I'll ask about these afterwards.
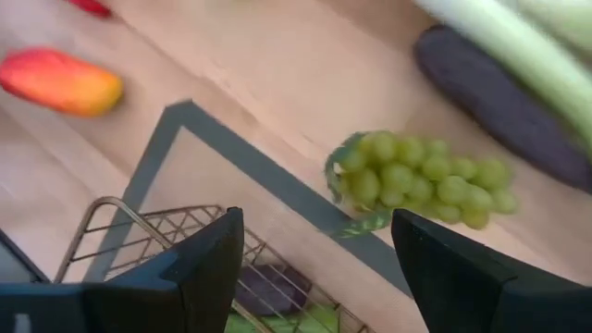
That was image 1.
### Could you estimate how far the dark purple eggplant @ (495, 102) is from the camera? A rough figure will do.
19 centimeters

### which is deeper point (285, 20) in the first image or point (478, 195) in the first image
point (285, 20) in the first image

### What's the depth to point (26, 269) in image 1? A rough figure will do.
40 centimeters

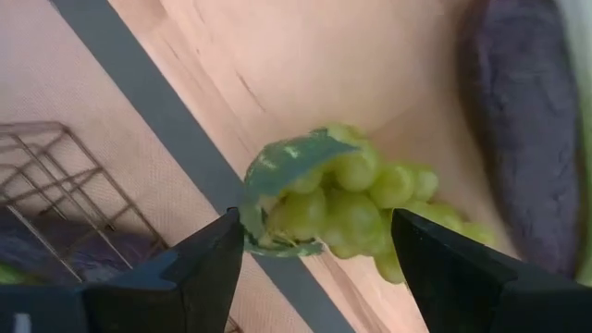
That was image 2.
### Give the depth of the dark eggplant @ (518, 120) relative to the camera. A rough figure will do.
12 centimeters

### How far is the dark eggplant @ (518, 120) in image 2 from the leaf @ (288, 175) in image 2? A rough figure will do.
10 centimeters

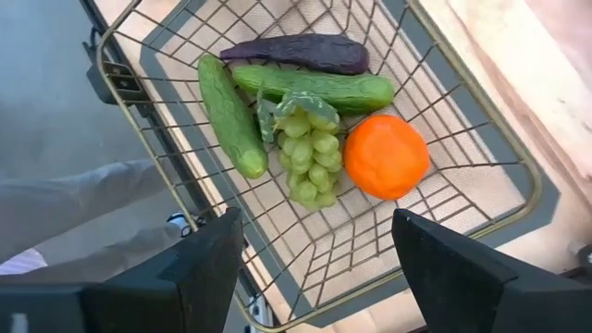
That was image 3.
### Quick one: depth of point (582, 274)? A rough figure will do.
26 centimeters

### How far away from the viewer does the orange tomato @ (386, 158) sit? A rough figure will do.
25 centimeters

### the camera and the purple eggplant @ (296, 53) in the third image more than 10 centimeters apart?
yes

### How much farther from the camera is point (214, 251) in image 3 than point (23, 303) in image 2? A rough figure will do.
4 centimeters

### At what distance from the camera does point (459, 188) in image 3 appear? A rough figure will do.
29 centimeters

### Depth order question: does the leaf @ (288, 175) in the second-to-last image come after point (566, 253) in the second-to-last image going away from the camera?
no

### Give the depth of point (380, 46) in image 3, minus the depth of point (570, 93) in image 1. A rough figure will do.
12 centimeters

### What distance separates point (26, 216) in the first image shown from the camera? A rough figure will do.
38 centimeters

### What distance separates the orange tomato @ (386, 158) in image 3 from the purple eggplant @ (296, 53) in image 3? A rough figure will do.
14 centimeters

